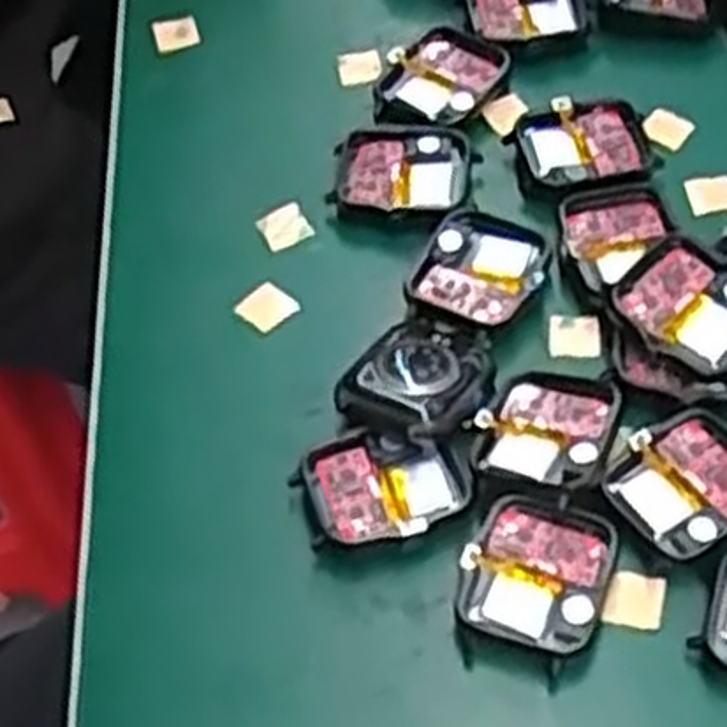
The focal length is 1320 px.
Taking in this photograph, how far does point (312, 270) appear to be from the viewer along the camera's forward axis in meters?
0.432

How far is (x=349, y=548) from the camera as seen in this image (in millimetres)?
359

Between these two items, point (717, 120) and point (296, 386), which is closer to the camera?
point (296, 386)

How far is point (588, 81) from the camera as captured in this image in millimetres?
477

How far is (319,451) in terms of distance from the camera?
1.232 feet

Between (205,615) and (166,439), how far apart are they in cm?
5.9

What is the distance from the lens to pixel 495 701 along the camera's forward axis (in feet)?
1.111

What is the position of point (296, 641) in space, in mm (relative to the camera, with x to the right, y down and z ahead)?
(-18, 74, 351)

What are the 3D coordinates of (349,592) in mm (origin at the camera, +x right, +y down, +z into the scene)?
(-4, 62, 358)

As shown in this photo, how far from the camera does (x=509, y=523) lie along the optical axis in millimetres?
354

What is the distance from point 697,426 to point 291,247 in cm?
14.6

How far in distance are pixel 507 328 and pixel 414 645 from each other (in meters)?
0.104

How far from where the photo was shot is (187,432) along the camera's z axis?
0.391 metres

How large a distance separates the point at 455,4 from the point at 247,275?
14.1 centimetres

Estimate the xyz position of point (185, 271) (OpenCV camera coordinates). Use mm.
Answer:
(-57, -29, 432)

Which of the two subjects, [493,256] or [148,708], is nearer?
[148,708]

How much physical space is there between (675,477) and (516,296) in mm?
79

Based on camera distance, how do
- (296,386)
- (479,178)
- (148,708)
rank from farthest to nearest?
(479,178) > (296,386) > (148,708)

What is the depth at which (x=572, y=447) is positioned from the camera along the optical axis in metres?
0.365

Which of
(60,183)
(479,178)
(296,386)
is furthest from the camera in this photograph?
(60,183)

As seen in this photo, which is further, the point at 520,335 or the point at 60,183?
the point at 60,183

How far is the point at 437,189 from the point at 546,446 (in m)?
0.113

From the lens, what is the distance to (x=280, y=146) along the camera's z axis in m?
0.459
